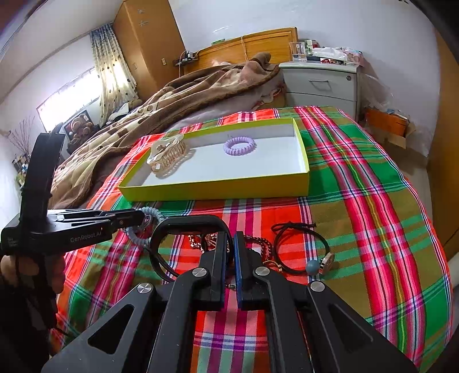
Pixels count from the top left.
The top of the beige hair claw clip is 34 millimetres above the table.
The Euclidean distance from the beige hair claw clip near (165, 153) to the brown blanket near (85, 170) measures 617 millimetres.
